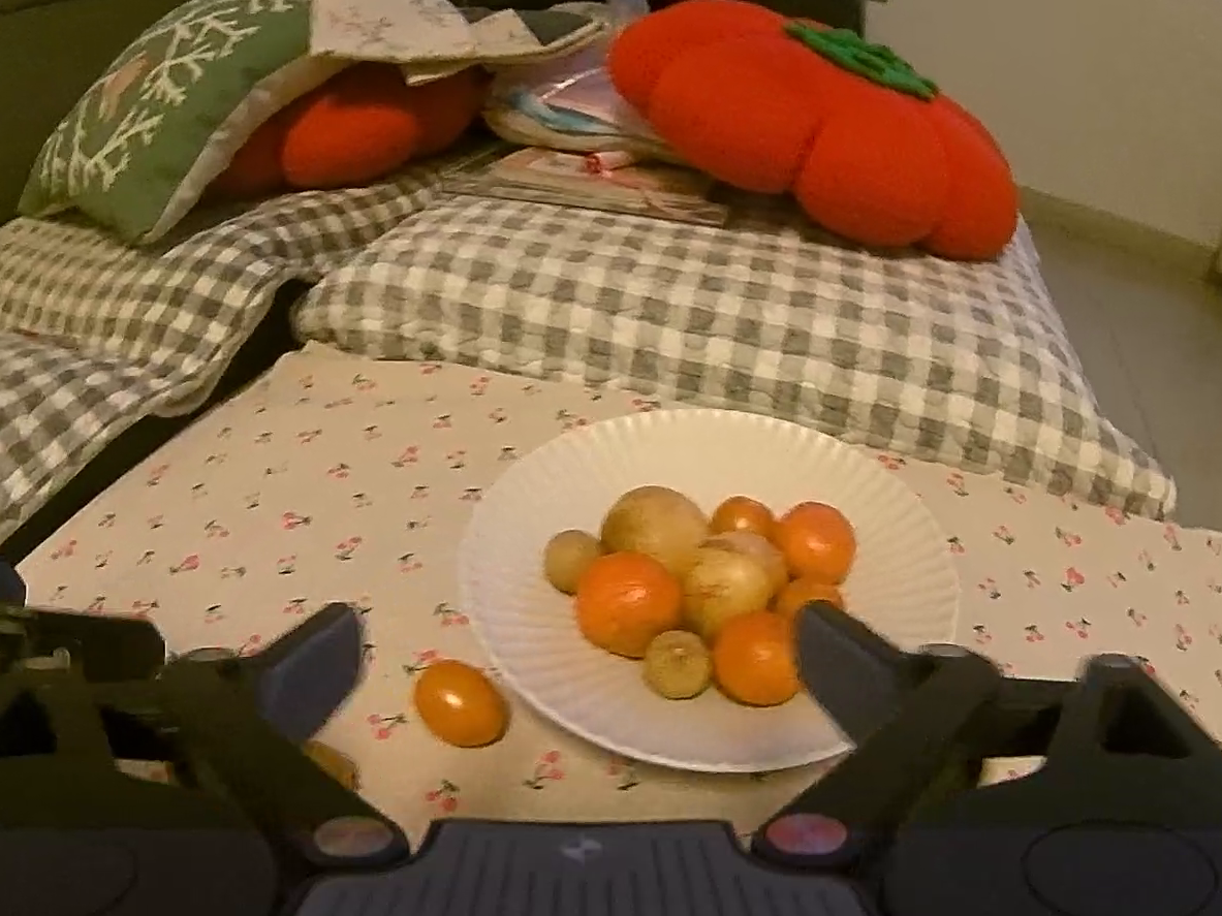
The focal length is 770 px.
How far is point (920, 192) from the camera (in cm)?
47.8
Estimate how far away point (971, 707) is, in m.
0.073
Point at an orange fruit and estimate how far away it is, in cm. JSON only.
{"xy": [627, 600], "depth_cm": 28.3}
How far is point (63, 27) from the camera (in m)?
0.704
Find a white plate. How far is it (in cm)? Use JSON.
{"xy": [714, 455], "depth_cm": 38.1}
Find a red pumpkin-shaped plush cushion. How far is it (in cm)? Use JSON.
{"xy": [765, 101], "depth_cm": 48.5}
